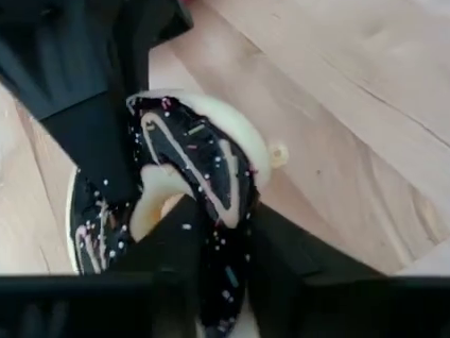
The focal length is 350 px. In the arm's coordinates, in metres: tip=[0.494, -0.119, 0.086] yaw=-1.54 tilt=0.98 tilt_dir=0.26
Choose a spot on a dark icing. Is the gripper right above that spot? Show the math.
Dark icing: at (223, 274)
Going straight down, the gripper lands at: (220, 211)
Offset right in the picture ≈ 0.002 m
Offset up in the picture ≈ -0.022 m
Picture right, in the arm's axes = (cos(yaw), sin(yaw)) = (cos(-1.54), sin(-1.54)) = (0.031, -1.000)
Picture up, in the arm's axes = (-sin(yaw), cos(yaw)) = (1.000, 0.031)
Move = offset right × picture right + offset up × picture up = 0.002 × (0.031, -1.000) + (-0.022) × (1.000, 0.031) = (-0.022, -0.003) m
Goal = tip + move = (0.494, -0.119) + (-0.022, -0.003) = (0.472, -0.122) m
Distance to move = √((-0.022)² + (-0.003)²) = 0.022 m
Lined up (within 0.02 m)? 0.022 ≥ 0.02, so no
